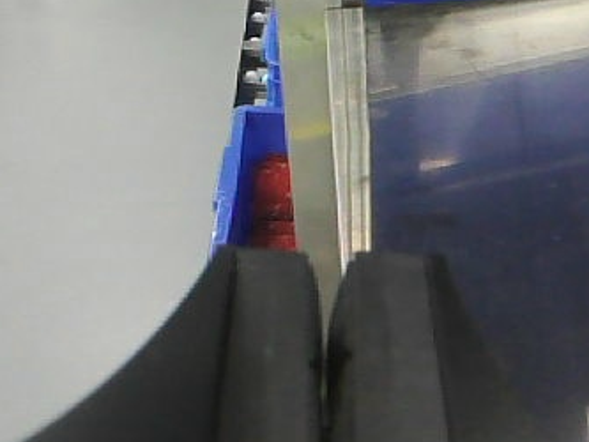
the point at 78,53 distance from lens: 88.1 inches
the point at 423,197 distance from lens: 14.9 inches
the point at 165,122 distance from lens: 73.9 inches
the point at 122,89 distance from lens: 80.1 inches
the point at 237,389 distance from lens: 3.5 inches
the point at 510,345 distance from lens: 12.2 inches
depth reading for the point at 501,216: 14.2 inches
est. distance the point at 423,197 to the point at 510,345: 3.5 inches
